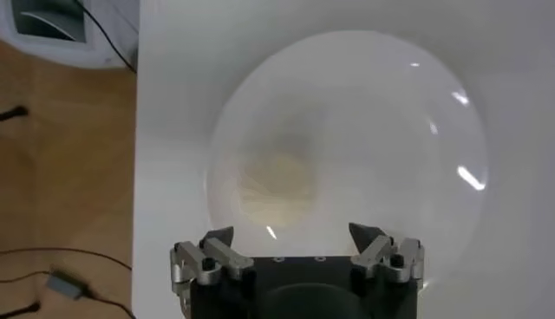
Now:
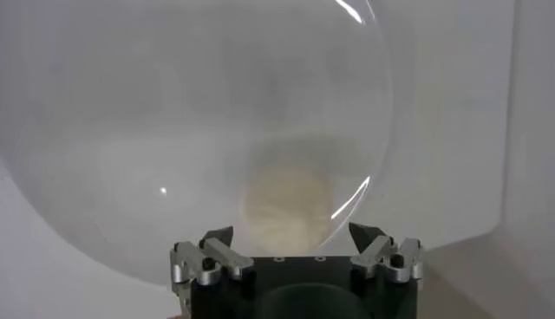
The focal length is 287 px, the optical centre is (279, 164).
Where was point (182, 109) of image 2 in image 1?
[318, 180]
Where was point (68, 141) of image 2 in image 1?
[240, 191]
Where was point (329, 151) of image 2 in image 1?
[420, 229]
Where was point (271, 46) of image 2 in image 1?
[393, 143]
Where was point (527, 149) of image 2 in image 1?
out of view
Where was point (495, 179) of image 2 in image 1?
out of view
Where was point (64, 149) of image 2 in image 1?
[236, 195]
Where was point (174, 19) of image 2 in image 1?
[329, 117]
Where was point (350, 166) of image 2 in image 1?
[434, 243]
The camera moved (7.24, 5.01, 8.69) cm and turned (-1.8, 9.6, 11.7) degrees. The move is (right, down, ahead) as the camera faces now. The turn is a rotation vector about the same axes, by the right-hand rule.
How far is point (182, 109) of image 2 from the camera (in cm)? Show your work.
Same point in image 1: (318, 180)
Lens distortion: small
Without the rotation = (318, 180) rotated by (1.8, -9.6, -11.7) degrees = (271, 168)
Parallax in x = 271 - 182 = 89 px
Pixels from centre = 271 - 279 = -8 px
Depth = (focal length * move right - pixels from centre * move ahead) / parallax = (287 * 7.24 - (-8) * 8.69) / 89 = (2077.88 - (-69.52)) / 89 = 2147.4 / 89 = 24.1 cm
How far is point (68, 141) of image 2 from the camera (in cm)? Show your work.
Same point in image 1: (240, 191)
Lens distortion: small
Without the rotation = (240, 191) rotated by (1.8, -9.6, -11.7) degrees = (196, 195)
Parallax in x = 196 - 68 = 128 px
Pixels from centre = 196 - 279 = -83 px
Depth = (focal length * move right - pixels from centre * move ahead) / parallax = (287 * 7.24 - (-83) * 8.69) / 128 = (2077.88 - (-721.27)) / 128 = 2799.15 / 128 = 21.9 cm
